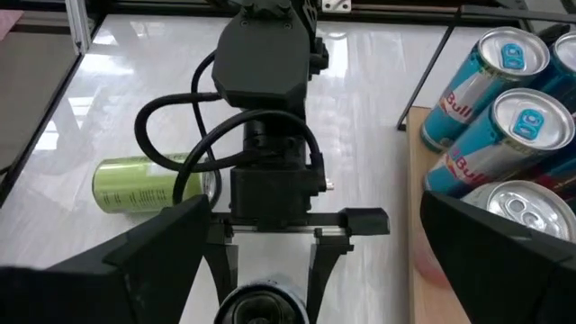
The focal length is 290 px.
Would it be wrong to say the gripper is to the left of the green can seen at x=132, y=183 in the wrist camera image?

yes

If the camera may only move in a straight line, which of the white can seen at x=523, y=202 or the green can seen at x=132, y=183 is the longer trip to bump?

the green can

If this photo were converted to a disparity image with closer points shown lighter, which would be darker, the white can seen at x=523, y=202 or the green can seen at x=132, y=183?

the green can

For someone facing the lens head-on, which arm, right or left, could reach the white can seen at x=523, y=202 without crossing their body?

left

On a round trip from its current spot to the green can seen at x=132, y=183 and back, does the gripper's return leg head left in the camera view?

no

